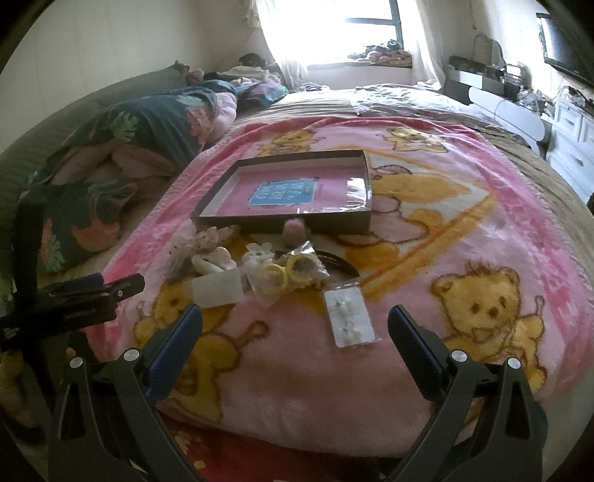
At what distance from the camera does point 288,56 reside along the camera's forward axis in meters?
2.059

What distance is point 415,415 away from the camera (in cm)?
14.5

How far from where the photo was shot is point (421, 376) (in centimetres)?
7.0

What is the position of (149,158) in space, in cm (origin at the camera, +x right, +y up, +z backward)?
(-44.1, 25.0, -55.0)

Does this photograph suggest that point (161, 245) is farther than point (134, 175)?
No

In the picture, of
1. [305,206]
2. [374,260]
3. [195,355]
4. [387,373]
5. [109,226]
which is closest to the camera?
[387,373]

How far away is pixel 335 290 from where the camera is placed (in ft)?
0.787

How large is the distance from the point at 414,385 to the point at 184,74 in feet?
8.160

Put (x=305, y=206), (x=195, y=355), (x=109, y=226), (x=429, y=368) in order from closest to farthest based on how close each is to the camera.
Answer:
(x=429, y=368), (x=195, y=355), (x=305, y=206), (x=109, y=226)

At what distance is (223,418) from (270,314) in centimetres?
13.4

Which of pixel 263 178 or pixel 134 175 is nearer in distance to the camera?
pixel 263 178

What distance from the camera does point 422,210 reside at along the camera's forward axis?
33.9cm

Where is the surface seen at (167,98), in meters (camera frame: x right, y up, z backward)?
(-0.408, 0.456, -0.537)

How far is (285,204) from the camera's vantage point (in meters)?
0.408

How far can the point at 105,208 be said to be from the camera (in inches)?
16.58

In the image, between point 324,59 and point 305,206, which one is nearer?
point 305,206

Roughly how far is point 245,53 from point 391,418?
3232 millimetres

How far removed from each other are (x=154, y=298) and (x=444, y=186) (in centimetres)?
55.1

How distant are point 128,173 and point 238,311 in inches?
24.72

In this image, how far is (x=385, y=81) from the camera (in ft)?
7.089

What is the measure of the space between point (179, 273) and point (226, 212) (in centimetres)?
16.4

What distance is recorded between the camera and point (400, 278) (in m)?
0.252

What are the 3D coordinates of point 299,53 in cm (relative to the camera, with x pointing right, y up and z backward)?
(3.8, 227.5, -207.6)
